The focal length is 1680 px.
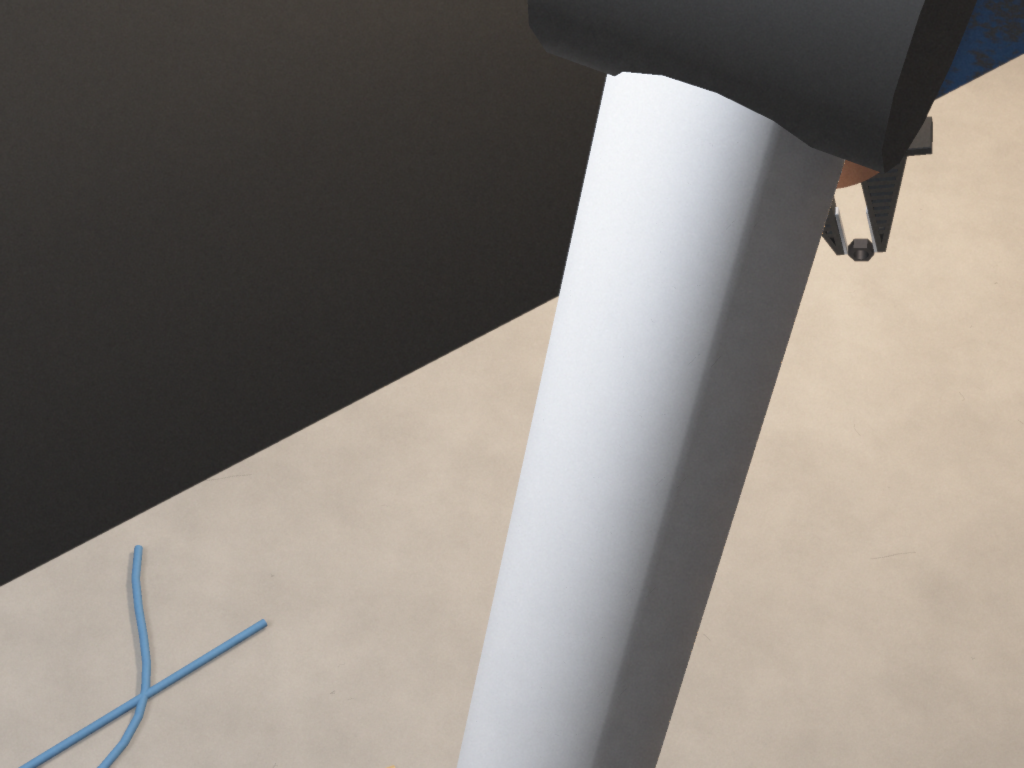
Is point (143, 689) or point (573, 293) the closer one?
point (573, 293)

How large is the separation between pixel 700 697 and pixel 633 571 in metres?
0.457

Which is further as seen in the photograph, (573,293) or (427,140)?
(427,140)

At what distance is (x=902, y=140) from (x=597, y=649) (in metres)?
0.221

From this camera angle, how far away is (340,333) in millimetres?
1563

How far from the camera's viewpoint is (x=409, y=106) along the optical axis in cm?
143.6

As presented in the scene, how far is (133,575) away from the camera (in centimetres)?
106.2

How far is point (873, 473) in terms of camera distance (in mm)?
1171

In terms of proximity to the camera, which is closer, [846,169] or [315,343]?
[846,169]

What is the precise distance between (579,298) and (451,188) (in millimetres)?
994

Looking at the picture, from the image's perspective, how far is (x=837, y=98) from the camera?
0.474m

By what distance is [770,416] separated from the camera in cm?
120.4

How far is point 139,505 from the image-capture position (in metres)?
1.521

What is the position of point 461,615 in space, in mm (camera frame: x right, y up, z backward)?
(-32, -146, -1064)

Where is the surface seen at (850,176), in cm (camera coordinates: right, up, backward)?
(16.9, 10.4, -84.2)

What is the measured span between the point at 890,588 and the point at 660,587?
0.536 meters

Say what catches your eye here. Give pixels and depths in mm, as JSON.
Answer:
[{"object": "nut", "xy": [861, 250], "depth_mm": 952}]

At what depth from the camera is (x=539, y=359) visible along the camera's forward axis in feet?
4.031
